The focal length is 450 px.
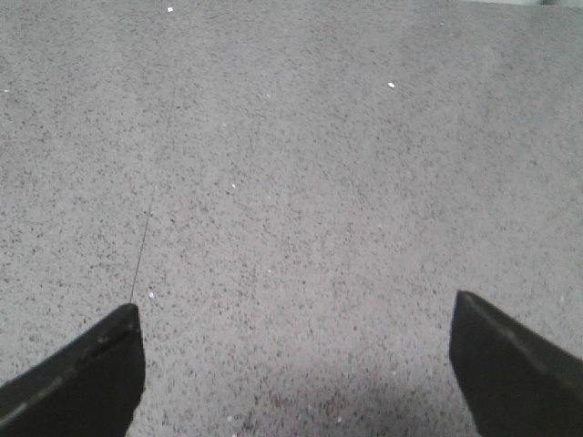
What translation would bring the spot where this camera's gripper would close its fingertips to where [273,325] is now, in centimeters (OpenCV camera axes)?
(-1.3, 4.8, 19.0)

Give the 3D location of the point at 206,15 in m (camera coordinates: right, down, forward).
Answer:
(-0.095, -0.222, 0.522)

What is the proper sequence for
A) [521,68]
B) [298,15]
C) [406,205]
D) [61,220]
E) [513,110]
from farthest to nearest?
1. [298,15]
2. [521,68]
3. [513,110]
4. [406,205]
5. [61,220]

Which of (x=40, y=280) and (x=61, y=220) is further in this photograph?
(x=61, y=220)

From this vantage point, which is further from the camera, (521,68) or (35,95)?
(521,68)

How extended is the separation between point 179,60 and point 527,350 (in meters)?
0.456

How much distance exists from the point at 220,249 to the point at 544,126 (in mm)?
340

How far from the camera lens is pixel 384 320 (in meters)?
0.314

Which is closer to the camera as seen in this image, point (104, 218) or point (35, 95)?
point (104, 218)

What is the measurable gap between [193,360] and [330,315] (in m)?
0.096

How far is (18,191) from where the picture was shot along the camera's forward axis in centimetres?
35.9

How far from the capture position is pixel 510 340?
0.088 meters

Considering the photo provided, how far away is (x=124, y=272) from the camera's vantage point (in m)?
0.323

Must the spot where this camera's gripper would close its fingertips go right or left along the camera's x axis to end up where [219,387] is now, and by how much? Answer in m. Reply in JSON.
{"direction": "left", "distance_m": 0.046}

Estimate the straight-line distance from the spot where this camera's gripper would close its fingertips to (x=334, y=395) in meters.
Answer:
0.188

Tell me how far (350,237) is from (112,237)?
0.182 meters

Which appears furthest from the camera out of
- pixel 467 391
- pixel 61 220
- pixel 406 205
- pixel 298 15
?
pixel 298 15

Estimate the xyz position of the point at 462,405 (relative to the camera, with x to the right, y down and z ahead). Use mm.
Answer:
(109, 124, 284)

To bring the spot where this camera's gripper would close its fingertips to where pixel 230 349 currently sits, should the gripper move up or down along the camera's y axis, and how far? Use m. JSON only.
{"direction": "down", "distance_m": 0.061}

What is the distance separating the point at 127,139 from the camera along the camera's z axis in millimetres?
400

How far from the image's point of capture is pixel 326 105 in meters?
0.443

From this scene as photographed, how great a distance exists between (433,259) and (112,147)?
28.4cm

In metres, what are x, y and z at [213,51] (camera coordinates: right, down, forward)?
(-0.080, -0.168, 0.483)

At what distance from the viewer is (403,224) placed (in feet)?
1.192

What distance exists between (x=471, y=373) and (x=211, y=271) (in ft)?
0.802

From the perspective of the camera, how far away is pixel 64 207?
1.158 ft

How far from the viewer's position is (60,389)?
77mm
